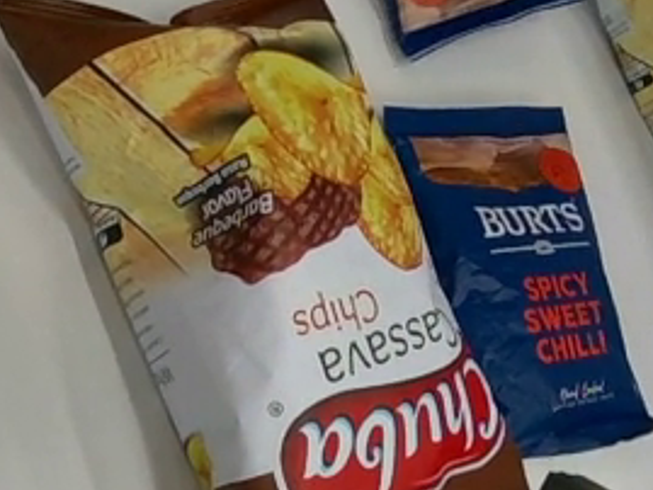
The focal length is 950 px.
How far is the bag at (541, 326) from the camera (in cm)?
52.8
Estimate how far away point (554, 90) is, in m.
0.591
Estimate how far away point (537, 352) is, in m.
0.487
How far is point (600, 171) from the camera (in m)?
0.594
